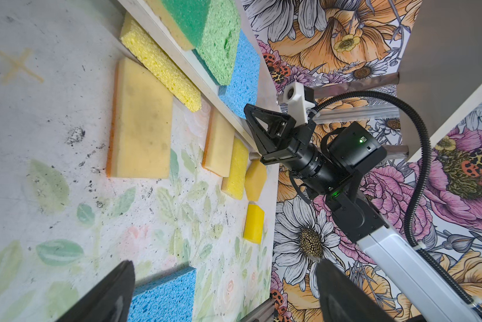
Q: To the gripper's fingertips, which is closer: the small yellow block at x=255, y=214 or the light blue sponge at x=238, y=94?
A: the light blue sponge
Q: does moving the yellow sponge at x=136, y=39 to the small yellow block at x=255, y=214 mean bringing it closer to the camera or farther from the camera?
A: farther
Q: Which side of the yellow sponge at x=136, y=39 are the gripper jaws on in the image, right or left?
A: right
Q: To get the light blue sponge at x=238, y=94 onto the yellow sponge at x=136, y=39, is the required image direction down or up?
A: up
